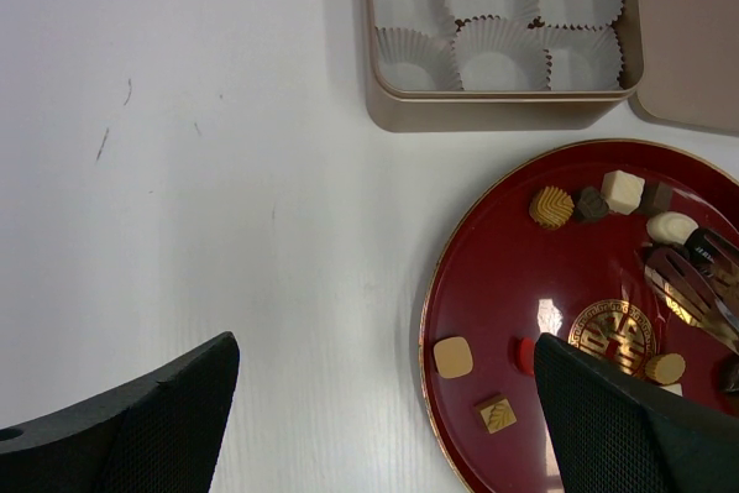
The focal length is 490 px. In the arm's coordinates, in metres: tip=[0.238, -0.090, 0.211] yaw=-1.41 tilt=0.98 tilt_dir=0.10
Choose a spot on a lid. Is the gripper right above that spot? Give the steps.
Lid: pixel (714, 46)
Spot straight below the gripper: (359, 345)
Error right in the picture: about 0.283 m
Error up in the picture: about 0.241 m
Picture right, in the arm's axes = (cos(yaw), sin(yaw)) = (cos(-1.41), sin(-1.41)) = (0.160, -0.987)
Picture up, in the arm's axes = (-sin(yaw), cos(yaw)) = (0.987, 0.160)
Move = error right * picture right + error up * picture up = 0.283 * (0.160, -0.987) + 0.241 * (0.987, 0.160) = (0.283, -0.241) m
Goal = tip + move = (0.238, -0.090) + (0.283, -0.241) = (0.521, -0.331) m
Distance to move = sqrt(0.283^2 + (-0.241)^2) = 0.372 m
Lined up (within 0.02 m)? 0.372 >= 0.02, so no
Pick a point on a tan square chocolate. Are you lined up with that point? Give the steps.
Tan square chocolate: pixel (451, 352)
Spot straight below the gripper: (359, 345)
Error right in the picture: about 0.063 m
Error up in the picture: about -0.005 m
Picture right, in the arm's axes = (cos(yaw), sin(yaw)) = (cos(-1.41), sin(-1.41)) = (0.160, -0.987)
Picture up, in the arm's axes = (-sin(yaw), cos(yaw)) = (0.987, 0.160)
Move = error right * picture right + error up * picture up = 0.063 * (0.160, -0.987) + (-0.005) * (0.987, 0.160) = (0.005, -0.063) m
Goal = tip + move = (0.238, -0.090) + (0.005, -0.063) = (0.243, -0.153) m
Distance to move = sqrt(0.005^2 + (-0.063)^2) = 0.063 m
Lined up (within 0.02 m)? 0.063 >= 0.02, so no
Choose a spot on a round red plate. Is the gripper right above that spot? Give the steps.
Round red plate: pixel (514, 281)
Spot straight below the gripper: (359, 345)
Error right in the picture: about 0.112 m
Error up in the picture: about 0.047 m
Picture right, in the arm's axes = (cos(yaw), sin(yaw)) = (cos(-1.41), sin(-1.41)) = (0.160, -0.987)
Picture up, in the arm's axes = (-sin(yaw), cos(yaw)) = (0.987, 0.160)
Move = error right * picture right + error up * picture up = 0.112 * (0.160, -0.987) + 0.047 * (0.987, 0.160) = (0.064, -0.103) m
Goal = tip + move = (0.238, -0.090) + (0.064, -0.103) = (0.302, -0.193) m
Distance to move = sqrt(0.064^2 + (-0.103)^2) = 0.121 m
Lined up (within 0.02 m)? 0.121 >= 0.02, so no
